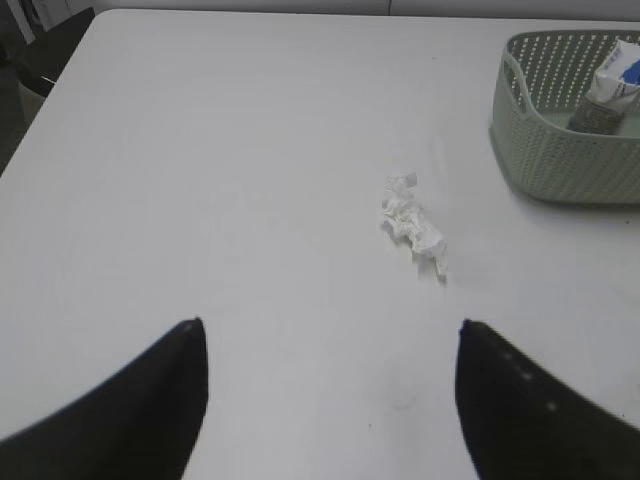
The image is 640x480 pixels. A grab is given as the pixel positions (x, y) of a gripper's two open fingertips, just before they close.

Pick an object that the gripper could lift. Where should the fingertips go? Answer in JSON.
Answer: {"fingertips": [[376, 235], [435, 216]]}

